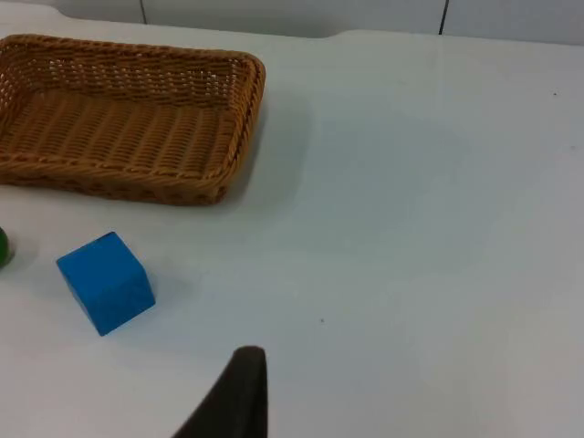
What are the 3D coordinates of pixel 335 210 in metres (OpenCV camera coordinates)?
(0.042, -0.023, 0.523)

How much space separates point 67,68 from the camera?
614 millimetres

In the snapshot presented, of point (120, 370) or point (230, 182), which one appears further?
point (230, 182)

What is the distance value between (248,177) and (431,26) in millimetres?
352

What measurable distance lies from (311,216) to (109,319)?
199mm

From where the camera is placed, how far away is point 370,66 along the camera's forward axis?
26.99 inches

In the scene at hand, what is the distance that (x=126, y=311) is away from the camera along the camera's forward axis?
439 millimetres

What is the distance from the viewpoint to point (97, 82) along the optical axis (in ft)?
2.025

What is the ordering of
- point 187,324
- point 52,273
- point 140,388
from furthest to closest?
point 52,273 → point 187,324 → point 140,388

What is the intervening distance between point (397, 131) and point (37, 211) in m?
0.370

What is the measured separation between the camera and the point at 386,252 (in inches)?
19.29

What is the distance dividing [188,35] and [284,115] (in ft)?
0.708

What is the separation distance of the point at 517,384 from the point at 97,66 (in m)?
0.514

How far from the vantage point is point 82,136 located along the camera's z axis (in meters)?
0.581

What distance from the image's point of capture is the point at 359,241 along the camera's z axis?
0.498 meters

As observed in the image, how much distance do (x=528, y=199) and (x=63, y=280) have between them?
42.7 centimetres

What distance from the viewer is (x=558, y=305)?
0.451m

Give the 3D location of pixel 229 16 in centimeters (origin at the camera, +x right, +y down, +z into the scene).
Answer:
(-8.3, -29.6, 75.8)

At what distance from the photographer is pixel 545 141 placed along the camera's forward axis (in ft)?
1.923

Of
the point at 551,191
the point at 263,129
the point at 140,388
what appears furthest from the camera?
the point at 263,129

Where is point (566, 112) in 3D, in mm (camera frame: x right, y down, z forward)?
(304, -135, 620)

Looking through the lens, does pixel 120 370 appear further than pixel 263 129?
No

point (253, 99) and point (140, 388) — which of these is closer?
point (140, 388)
